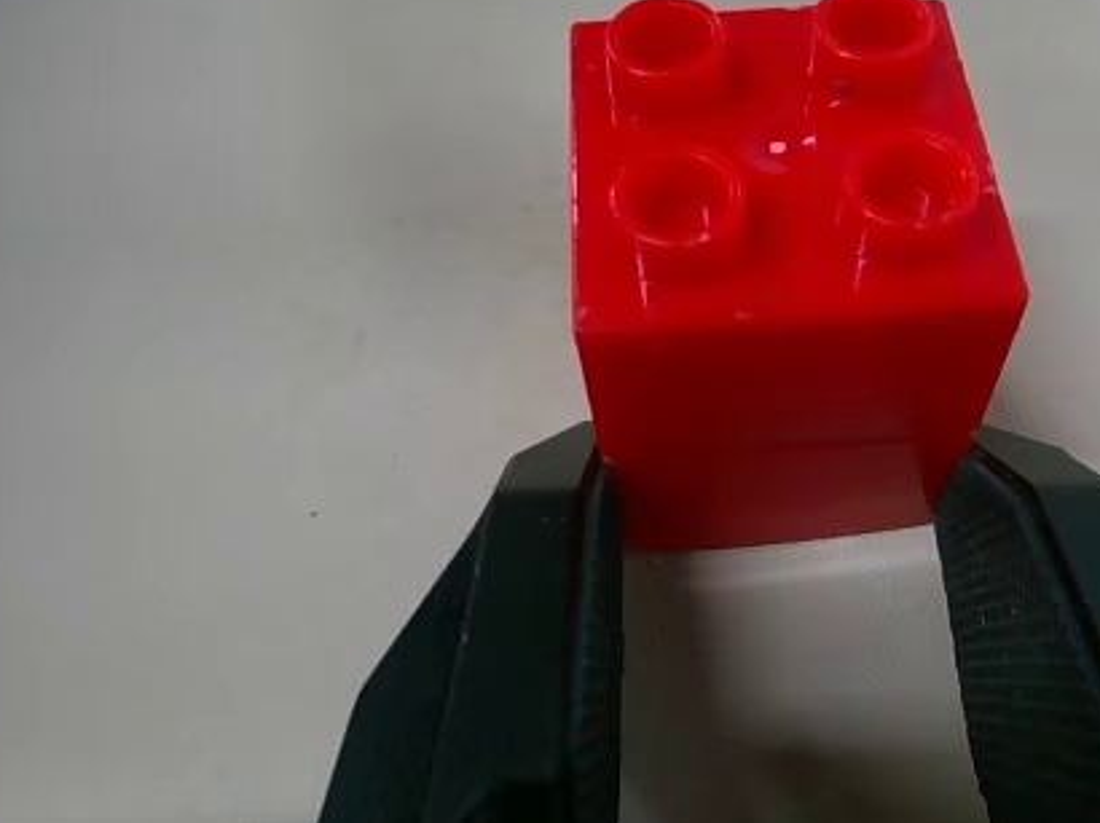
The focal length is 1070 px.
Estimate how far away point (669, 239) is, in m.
0.070
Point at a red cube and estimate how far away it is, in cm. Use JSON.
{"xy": [800, 290], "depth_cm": 7.1}
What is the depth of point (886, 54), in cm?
7.8
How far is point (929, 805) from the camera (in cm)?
8.8
